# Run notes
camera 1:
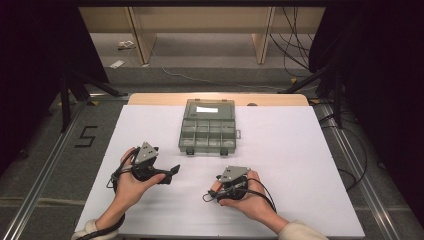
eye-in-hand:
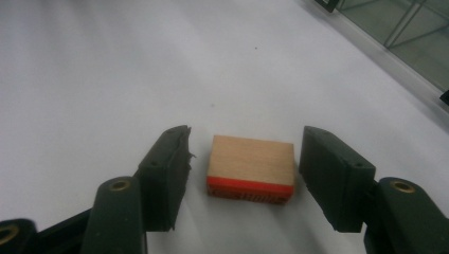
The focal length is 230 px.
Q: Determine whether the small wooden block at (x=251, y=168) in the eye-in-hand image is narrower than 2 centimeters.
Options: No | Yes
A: No
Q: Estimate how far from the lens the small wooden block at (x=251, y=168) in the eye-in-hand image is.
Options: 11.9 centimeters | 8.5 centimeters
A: 8.5 centimeters
